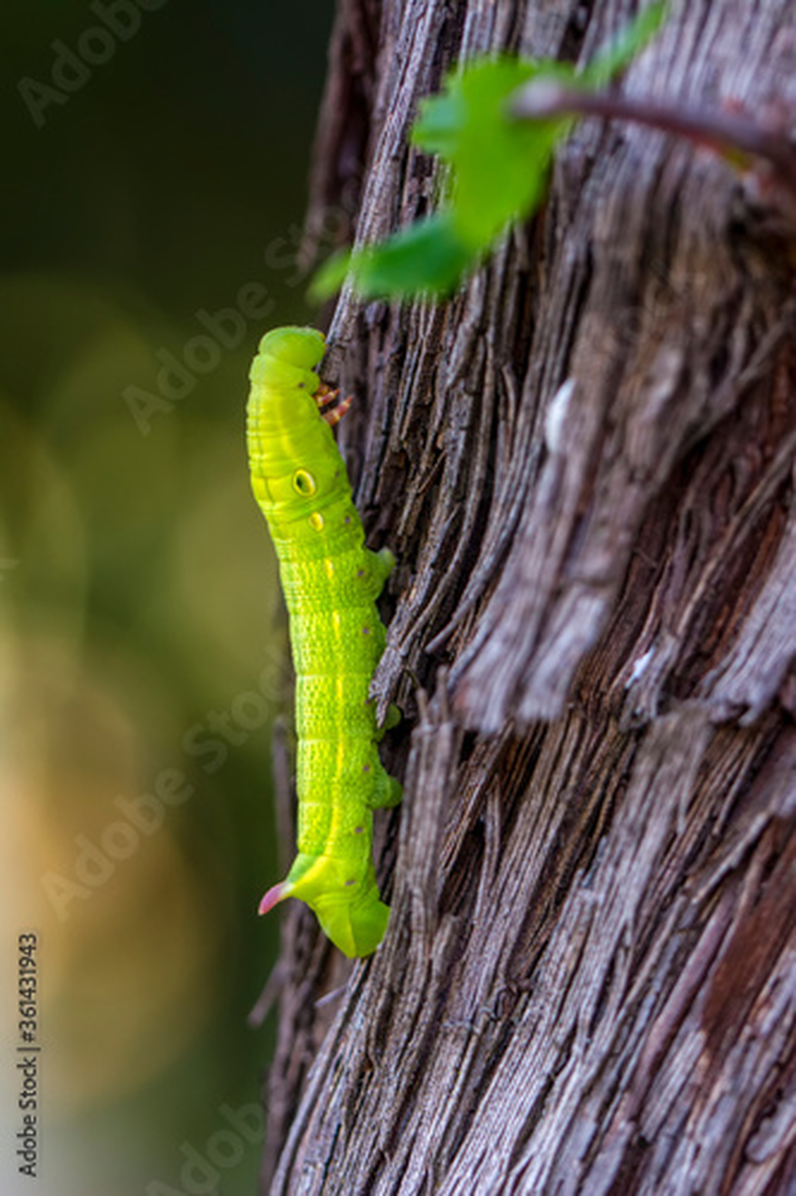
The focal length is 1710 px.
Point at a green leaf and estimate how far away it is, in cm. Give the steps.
Pixel: (491, 144)
Opposite edges: (481, 249), (496, 58)
Size in pixels = √((496 − 481)² + (249 − 58)²) = 192 px
Physical size ≈ 1.9 cm
Depth = focal length × physical size / size in pixels = 1710 × 1.9 / 192 = 16.9 cm
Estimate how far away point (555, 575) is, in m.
0.194
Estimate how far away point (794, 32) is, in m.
0.183
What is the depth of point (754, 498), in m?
0.197
